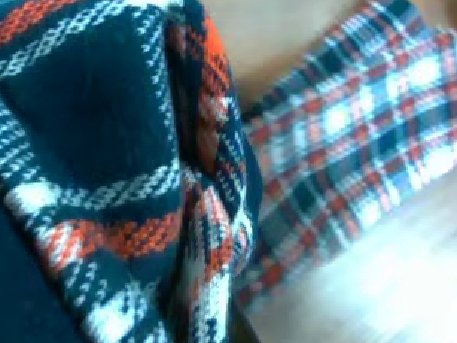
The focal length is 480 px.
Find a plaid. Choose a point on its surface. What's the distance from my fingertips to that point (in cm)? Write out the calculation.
Where the fingertips would meet: pixel (164, 278), depth ~ 9.5 cm
Plaid: pixel (365, 127), depth ~ 34.8 cm
Ahead = object depth - fingertip depth = 34.8 - 9.5 = 25.3 cm
Right of the fingertips ~ 14.3 cm
Down from the fingertips ~ -1.9 cm
Total distance = sqrt(ahead**2 + right**2 + down**2) = sqrt(25.3**2 + 14.3**2 + (-1.9)**2) = 29.1 cm
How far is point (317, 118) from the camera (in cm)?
32.8
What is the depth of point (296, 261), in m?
0.281
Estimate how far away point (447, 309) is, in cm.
38.0
